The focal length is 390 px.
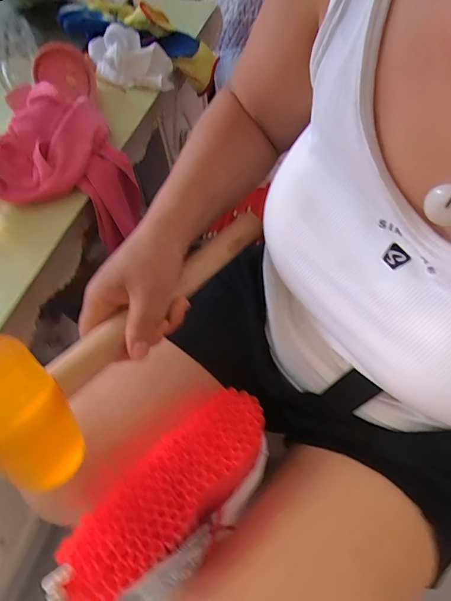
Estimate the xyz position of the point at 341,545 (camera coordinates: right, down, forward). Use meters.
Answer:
(0.096, 0.203, 0.323)

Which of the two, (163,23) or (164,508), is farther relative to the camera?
(163,23)

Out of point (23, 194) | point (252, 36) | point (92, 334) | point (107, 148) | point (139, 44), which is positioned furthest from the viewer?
point (139, 44)

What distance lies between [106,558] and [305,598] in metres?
0.156

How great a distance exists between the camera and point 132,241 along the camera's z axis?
1.066ft

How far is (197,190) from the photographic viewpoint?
0.373 metres

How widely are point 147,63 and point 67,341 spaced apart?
0.475 m

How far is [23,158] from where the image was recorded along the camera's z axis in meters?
0.508

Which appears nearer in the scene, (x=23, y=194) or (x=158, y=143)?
(x=23, y=194)

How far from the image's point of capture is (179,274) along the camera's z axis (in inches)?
13.31

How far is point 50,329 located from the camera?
635mm

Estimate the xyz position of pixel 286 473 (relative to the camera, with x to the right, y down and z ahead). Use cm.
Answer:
(6.1, 17.3, 38.9)

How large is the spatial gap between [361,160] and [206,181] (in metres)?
0.165

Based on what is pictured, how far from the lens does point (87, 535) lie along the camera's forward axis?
29.7 centimetres

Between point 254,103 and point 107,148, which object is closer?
point 254,103

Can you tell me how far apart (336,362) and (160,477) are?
182mm

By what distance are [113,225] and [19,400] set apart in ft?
1.197

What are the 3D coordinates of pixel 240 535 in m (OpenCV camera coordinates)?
(0.014, 0.213, 0.353)

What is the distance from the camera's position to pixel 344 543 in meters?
0.323

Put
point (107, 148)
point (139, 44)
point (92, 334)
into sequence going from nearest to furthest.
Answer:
point (92, 334)
point (107, 148)
point (139, 44)

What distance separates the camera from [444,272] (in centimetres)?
24.6

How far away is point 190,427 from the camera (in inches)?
13.28

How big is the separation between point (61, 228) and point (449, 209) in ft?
1.552
